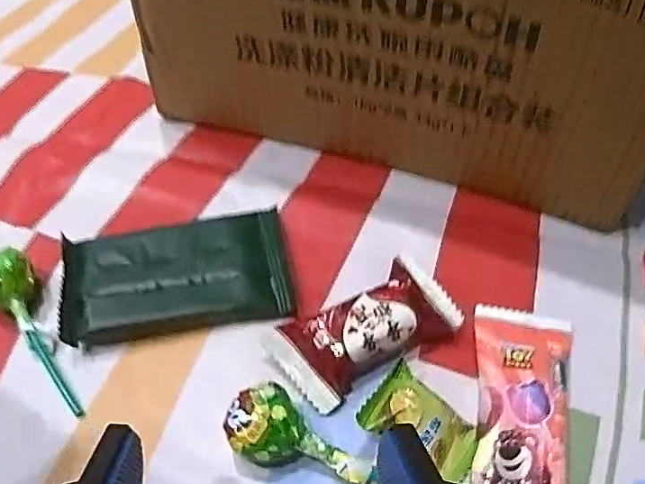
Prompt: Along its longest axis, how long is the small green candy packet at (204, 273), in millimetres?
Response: 87mm, roughly.

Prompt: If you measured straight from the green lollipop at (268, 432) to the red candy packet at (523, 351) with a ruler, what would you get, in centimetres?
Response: Close to 9.2cm.

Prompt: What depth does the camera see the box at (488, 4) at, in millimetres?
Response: 155mm or so.

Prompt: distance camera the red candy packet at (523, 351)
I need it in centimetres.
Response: Approximately 17.5cm.

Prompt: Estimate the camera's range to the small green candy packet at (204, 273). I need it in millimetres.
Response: The small green candy packet at (204, 273) sits about 207mm away.

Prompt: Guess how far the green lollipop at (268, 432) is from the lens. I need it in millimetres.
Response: I'd estimate 156mm.

